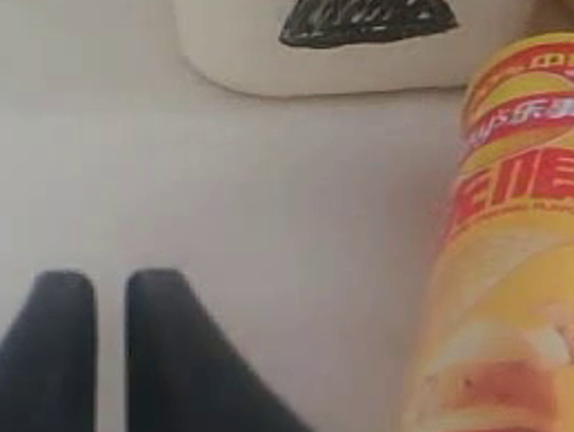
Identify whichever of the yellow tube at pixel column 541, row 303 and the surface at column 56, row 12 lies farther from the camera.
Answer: the surface at column 56, row 12
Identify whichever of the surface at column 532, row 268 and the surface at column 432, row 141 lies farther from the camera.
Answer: the surface at column 432, row 141
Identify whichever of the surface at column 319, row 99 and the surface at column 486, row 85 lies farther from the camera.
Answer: the surface at column 319, row 99
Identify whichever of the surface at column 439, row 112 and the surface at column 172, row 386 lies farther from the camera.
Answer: the surface at column 439, row 112
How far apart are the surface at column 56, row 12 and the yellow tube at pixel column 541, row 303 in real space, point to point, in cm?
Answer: 34 centimetres
